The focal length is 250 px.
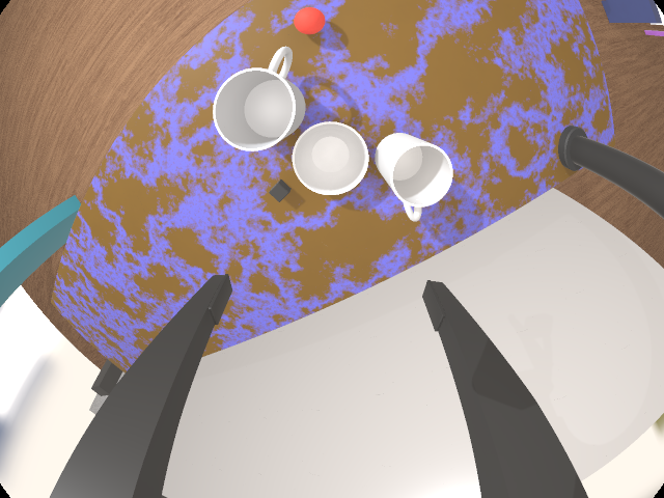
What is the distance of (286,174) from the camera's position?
36.3 centimetres

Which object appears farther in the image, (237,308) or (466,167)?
(237,308)

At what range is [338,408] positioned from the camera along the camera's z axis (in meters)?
0.572

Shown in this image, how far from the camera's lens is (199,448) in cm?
64.7

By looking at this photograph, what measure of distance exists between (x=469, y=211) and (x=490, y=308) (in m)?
0.312

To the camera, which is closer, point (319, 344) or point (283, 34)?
point (283, 34)

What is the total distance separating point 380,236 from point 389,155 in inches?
6.65

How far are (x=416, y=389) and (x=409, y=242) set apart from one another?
1.161 feet

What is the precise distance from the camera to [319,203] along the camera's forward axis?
38.8 cm

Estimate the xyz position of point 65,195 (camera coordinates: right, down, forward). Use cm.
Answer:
(-187.2, -37.6, 103.8)

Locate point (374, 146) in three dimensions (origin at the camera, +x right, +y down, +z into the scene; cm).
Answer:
(6.1, -14.7, 34.1)

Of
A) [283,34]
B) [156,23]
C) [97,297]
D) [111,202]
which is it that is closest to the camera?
[283,34]

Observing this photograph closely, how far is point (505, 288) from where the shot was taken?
55.3cm

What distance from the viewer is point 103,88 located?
748 millimetres

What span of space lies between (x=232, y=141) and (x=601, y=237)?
2.913ft

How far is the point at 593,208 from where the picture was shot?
43.34 inches

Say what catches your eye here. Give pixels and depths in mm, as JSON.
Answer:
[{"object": "mug", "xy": [414, 171], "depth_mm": 356}, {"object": "bowl", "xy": [330, 158], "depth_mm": 347}, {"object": "cube", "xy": [280, 190], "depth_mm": 353}, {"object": "ball", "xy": [309, 21], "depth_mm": 217}]

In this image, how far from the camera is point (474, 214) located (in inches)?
15.54
